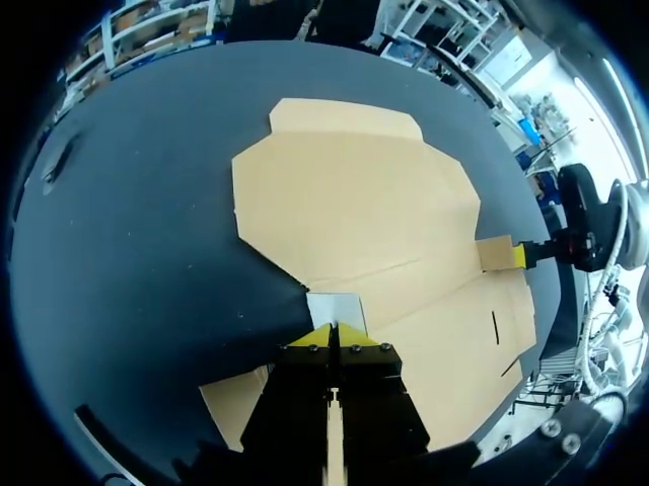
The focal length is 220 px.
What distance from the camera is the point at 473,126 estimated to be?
1.129ft

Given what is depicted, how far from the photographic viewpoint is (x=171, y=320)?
10.3cm

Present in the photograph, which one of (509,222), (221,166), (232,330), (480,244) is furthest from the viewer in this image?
(509,222)

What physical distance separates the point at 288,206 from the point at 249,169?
44 mm

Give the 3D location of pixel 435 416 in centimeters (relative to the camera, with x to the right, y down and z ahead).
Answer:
(9.4, 15.4, 13.5)

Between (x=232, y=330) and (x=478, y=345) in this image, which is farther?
(x=478, y=345)

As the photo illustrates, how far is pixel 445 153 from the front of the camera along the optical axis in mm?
247

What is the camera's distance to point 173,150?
0.132m

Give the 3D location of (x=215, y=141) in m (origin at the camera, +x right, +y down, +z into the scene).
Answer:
(-0.102, -0.094, 0.147)

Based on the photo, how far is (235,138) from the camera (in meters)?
0.154

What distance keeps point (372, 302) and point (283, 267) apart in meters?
0.067

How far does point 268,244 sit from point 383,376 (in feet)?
0.347

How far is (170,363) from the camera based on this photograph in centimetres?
9.3

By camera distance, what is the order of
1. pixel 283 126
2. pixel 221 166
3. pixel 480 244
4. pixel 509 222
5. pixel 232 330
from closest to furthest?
pixel 232 330 → pixel 221 166 → pixel 283 126 → pixel 480 244 → pixel 509 222

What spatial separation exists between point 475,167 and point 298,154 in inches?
11.06

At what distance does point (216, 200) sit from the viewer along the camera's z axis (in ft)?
0.441

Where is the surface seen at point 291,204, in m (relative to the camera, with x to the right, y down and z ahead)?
(-0.030, -0.034, 0.151)

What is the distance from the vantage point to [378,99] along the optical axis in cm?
23.8

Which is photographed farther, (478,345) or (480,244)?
(480,244)

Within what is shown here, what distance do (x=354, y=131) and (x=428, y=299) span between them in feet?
0.584

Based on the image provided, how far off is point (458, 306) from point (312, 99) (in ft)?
0.864

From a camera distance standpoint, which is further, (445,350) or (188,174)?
(445,350)

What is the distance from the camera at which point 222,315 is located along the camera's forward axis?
11.6 centimetres
